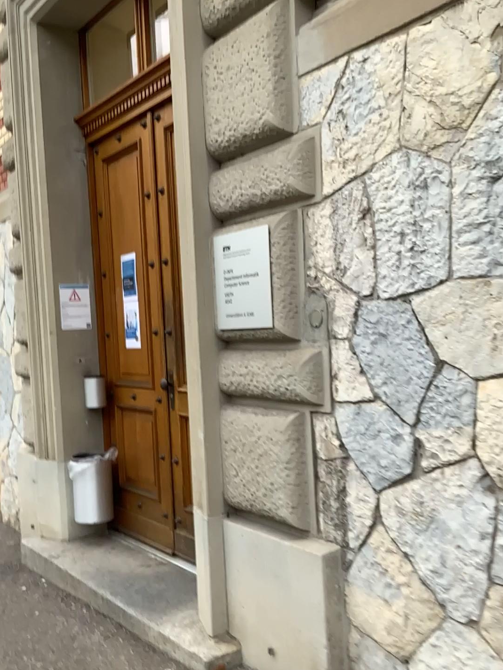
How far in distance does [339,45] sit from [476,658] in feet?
6.79

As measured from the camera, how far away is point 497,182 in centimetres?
216

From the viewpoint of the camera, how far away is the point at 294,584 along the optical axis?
2.87m

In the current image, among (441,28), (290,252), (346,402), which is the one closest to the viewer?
(441,28)

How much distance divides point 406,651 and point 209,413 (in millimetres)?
1277

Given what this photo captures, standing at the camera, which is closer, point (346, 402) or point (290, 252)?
point (346, 402)

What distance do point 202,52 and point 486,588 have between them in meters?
2.38

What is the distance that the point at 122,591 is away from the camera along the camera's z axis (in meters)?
3.97

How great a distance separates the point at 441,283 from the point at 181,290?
131 cm

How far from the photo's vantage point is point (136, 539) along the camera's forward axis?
15.7ft

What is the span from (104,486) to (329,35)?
325 centimetres

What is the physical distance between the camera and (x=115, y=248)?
16.2 feet

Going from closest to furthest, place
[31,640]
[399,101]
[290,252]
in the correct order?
[399,101]
[290,252]
[31,640]

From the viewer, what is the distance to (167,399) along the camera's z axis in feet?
14.1

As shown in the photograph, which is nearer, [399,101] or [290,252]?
[399,101]

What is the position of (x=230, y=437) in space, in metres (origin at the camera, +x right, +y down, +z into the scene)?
(-0.09, 0.45, 3.21)

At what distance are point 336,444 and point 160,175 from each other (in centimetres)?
218

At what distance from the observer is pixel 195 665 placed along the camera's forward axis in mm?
3181

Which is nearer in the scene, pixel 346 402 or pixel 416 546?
pixel 416 546

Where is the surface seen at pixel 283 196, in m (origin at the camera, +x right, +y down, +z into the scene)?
(0.12, -0.53, 2.89)

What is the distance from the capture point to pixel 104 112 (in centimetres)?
484

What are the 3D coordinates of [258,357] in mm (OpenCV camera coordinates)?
(30, 91, 3032)

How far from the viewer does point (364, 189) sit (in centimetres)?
259
